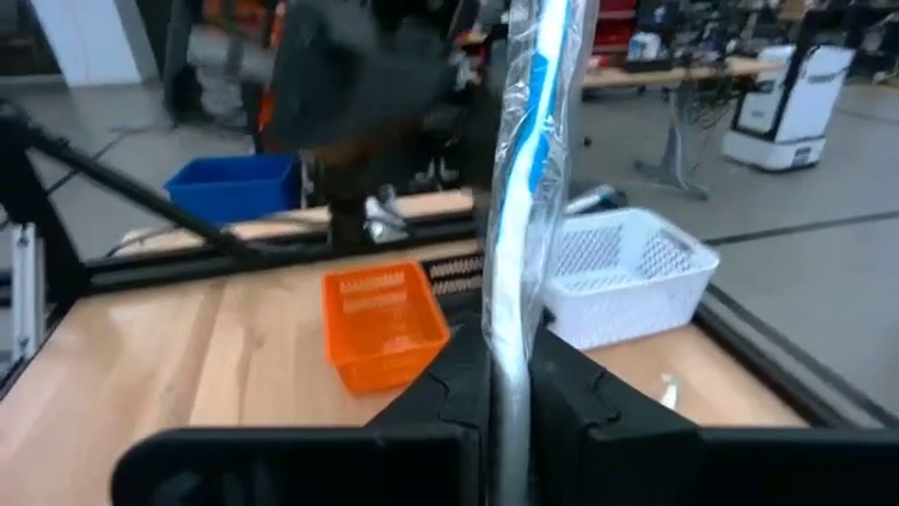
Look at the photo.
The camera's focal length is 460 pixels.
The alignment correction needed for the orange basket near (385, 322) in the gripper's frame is 8.9 centimeters to the left and 20.5 centimeters down.
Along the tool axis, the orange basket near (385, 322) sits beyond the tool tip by 37.5 centimeters.
